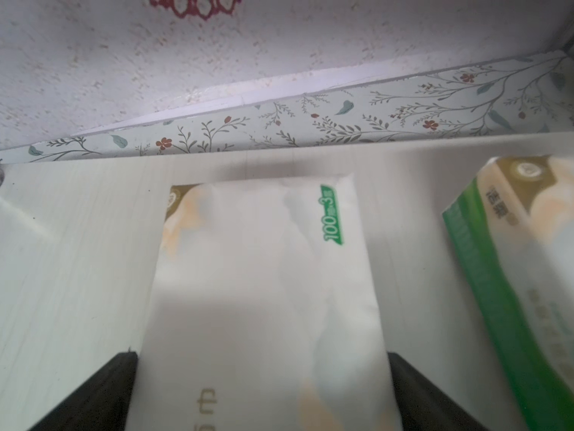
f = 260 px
* **fingertip-to-white tissue box at 261,276 distance:** 3.2 cm
